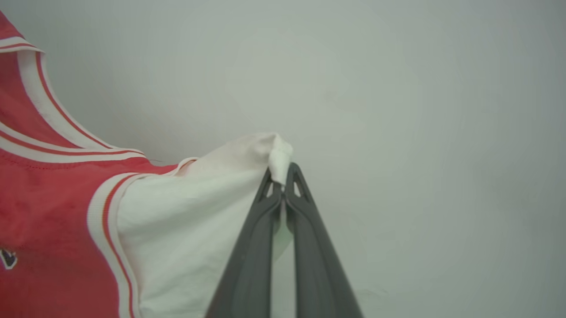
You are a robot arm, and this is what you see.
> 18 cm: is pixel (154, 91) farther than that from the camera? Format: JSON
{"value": true}
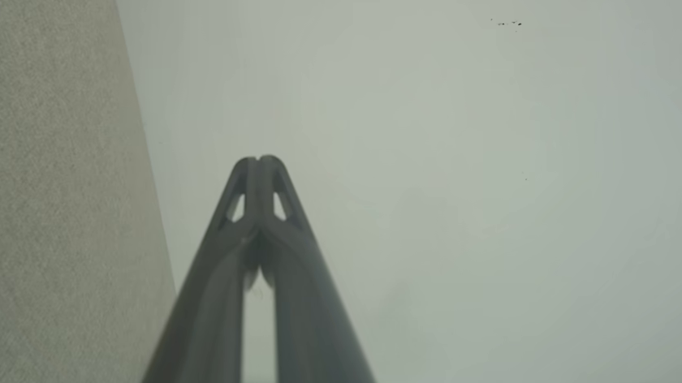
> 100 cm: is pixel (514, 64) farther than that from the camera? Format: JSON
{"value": false}
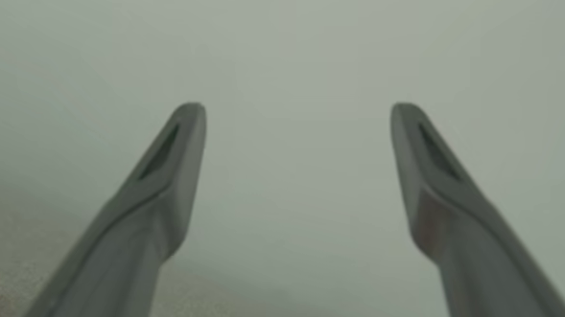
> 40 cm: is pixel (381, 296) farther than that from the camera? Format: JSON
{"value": true}
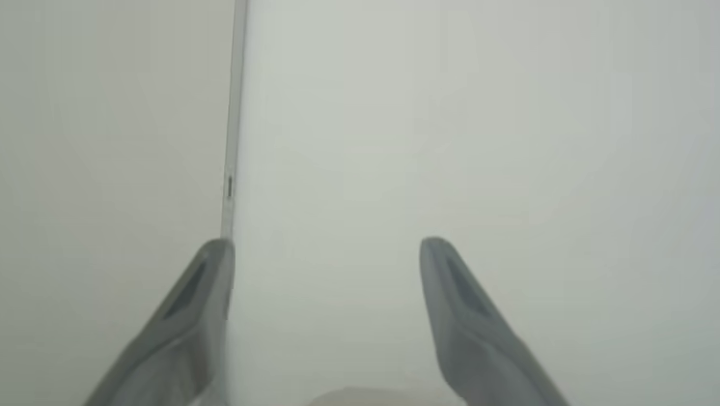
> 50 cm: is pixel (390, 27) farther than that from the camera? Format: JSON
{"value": true}
